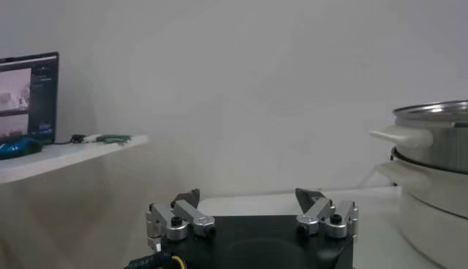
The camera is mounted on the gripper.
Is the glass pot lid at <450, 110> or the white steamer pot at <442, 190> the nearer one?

white steamer pot

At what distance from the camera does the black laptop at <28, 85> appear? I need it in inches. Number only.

25.1

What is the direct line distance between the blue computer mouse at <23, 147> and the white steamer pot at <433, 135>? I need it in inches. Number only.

25.1

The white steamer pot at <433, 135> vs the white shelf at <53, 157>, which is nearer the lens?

white steamer pot

